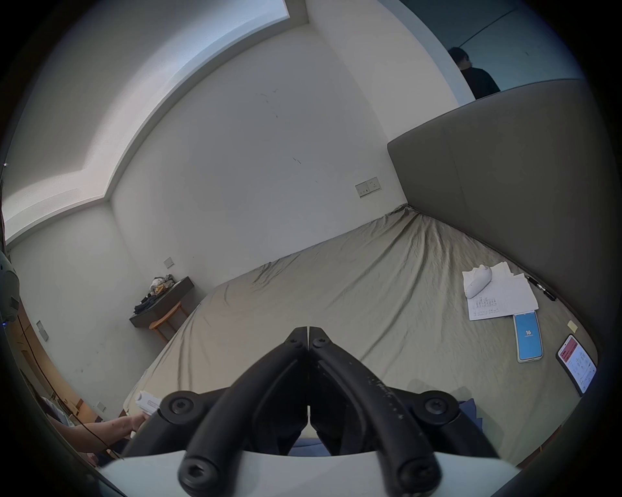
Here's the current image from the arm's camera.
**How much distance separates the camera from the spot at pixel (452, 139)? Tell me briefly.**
0.43 m, roughly.

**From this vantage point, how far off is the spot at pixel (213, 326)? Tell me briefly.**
Somewhere near 0.96 m.

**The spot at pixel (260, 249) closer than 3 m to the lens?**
yep

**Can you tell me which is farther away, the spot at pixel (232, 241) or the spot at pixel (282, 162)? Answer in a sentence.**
The farther one is the spot at pixel (232, 241).

